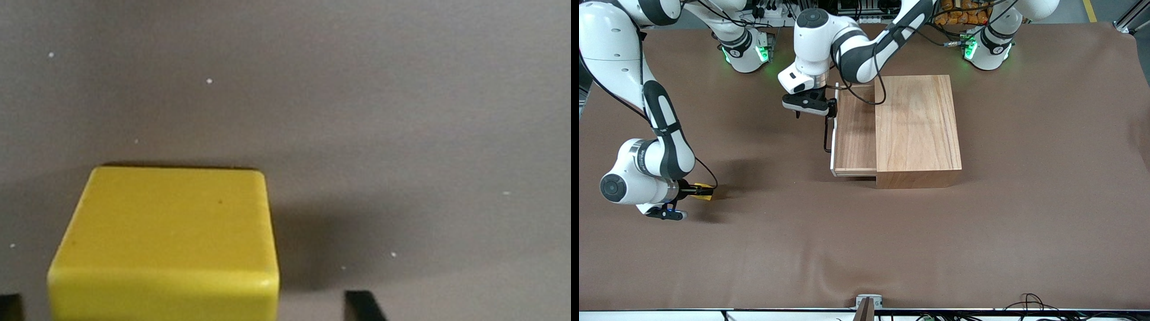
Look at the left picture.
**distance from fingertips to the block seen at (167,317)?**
3.5 cm

